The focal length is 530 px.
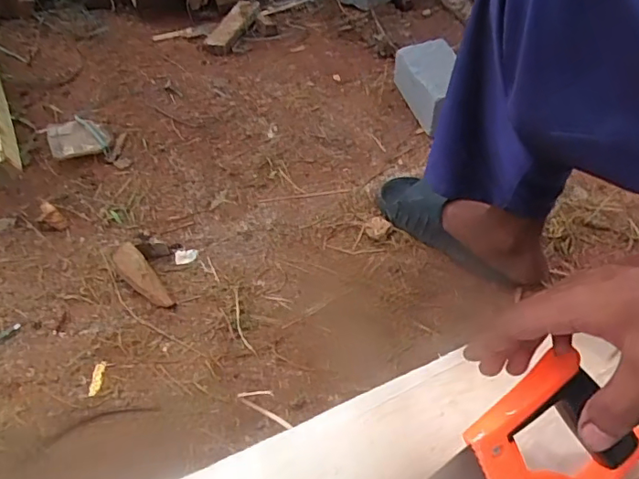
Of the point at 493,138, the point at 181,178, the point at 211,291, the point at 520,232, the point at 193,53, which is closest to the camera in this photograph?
the point at 493,138

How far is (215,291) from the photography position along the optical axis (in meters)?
0.803

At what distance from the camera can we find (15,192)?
0.982m

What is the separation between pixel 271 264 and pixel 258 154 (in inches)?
10.26

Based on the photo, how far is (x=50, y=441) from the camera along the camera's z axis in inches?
25.58

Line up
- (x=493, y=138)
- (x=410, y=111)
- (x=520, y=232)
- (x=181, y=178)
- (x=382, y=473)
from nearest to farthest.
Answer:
(x=382, y=473), (x=493, y=138), (x=520, y=232), (x=181, y=178), (x=410, y=111)

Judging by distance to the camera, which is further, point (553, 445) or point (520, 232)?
point (520, 232)

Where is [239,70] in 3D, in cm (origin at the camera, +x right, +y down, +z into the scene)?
(-17.8, -37.8, 118.2)

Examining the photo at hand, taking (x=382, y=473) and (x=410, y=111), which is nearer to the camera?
(x=382, y=473)

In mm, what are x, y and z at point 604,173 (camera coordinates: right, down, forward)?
(238, -55, 442)

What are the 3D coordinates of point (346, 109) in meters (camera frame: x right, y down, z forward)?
(0.057, -0.270, 1.093)

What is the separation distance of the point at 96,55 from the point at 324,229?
76.9 cm

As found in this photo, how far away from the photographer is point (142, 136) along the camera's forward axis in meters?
1.027

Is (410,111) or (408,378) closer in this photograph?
(408,378)

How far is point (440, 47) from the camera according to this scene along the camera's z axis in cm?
104.8

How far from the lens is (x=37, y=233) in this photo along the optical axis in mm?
904

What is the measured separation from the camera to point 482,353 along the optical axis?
13.56 inches

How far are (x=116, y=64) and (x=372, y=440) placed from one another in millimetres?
1093

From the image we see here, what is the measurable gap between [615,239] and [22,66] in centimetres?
130.2

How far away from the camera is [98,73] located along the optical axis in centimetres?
119.7

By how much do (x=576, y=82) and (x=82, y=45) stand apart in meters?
1.215

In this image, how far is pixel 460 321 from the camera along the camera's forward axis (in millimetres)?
740

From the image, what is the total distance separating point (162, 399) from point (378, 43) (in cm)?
96.8
